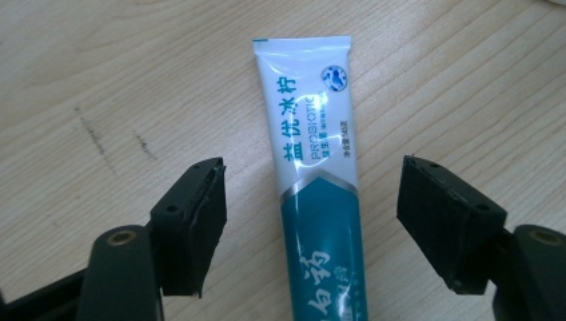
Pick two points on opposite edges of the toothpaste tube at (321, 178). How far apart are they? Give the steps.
True size: about 3.4 cm
Edges: (278, 181), (355, 177)
Apparent size = sqrt((355 - 278)^2 + (181 - 177)^2) = 77 px
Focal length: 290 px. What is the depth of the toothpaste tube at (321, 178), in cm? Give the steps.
Distance = focal length * true size / apparent size = 290 * 3.4 / 77 = 12.8 cm
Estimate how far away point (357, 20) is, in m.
0.143
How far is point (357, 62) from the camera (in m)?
0.143
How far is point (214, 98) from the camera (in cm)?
14.7
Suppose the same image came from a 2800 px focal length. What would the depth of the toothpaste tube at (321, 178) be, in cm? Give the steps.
Distance = focal length * true size / apparent size = 2800 * 3.4 / 77 = 123.6 cm
